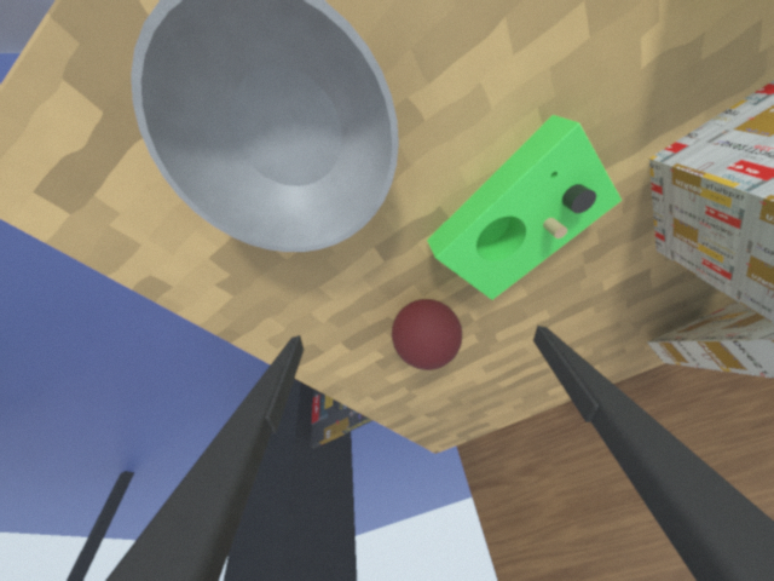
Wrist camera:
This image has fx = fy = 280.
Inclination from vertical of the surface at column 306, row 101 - 90°
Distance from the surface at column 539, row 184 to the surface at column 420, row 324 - 11.5 cm
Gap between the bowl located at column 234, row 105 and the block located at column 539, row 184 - 5.8 cm
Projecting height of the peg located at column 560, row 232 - 1.3 cm
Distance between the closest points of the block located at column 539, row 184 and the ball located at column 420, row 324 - 2.5 cm
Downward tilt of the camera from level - 49°
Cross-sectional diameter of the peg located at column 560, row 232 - 0.8 cm
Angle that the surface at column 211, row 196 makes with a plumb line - 25°
